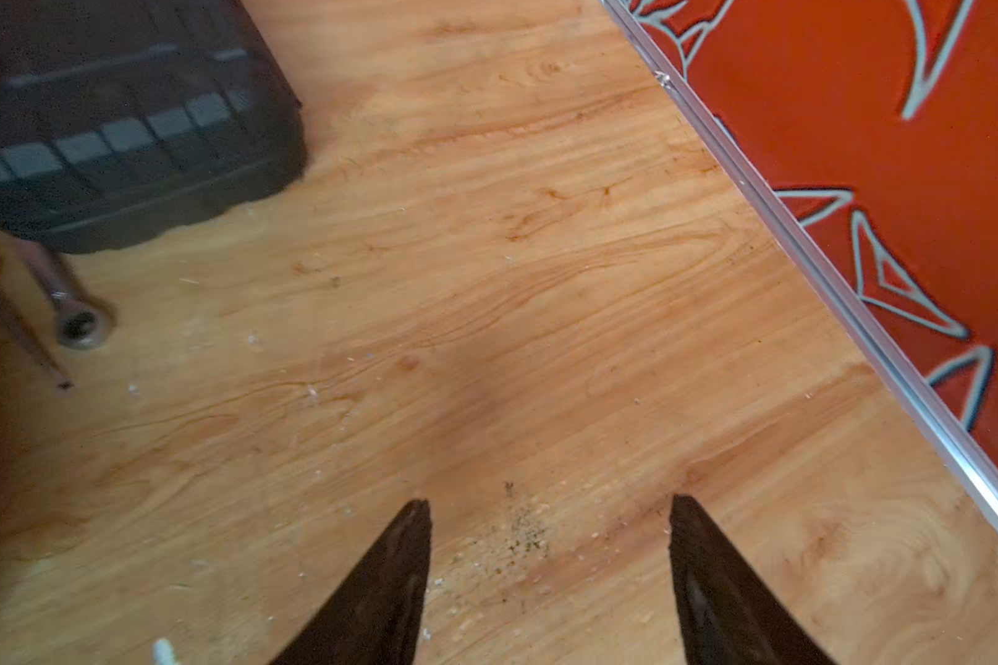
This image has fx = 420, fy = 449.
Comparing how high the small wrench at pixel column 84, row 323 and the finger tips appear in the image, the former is higher.
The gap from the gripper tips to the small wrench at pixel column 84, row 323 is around 25 centimetres.
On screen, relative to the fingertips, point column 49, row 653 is lower.
